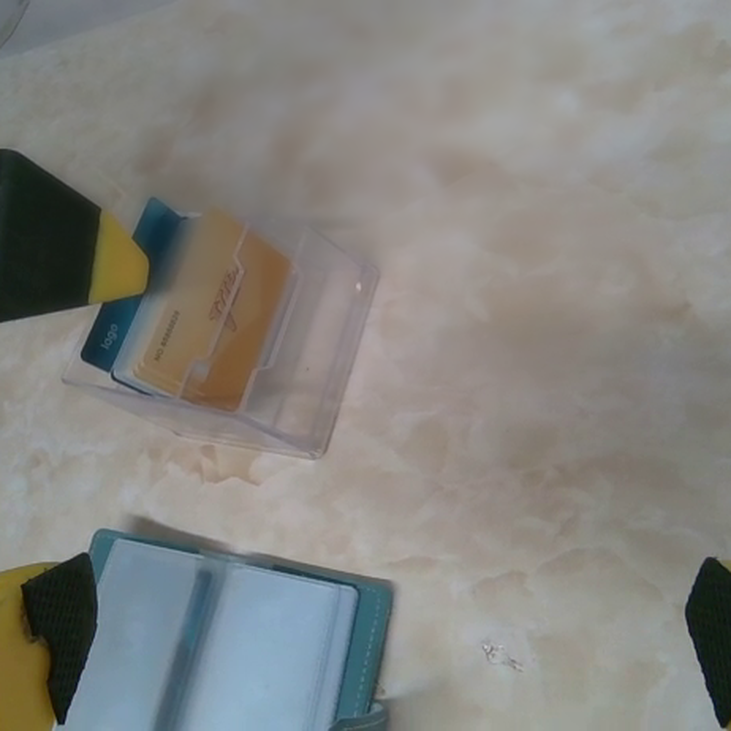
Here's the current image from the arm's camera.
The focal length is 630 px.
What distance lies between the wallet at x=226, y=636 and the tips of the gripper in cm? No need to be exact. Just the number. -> 20
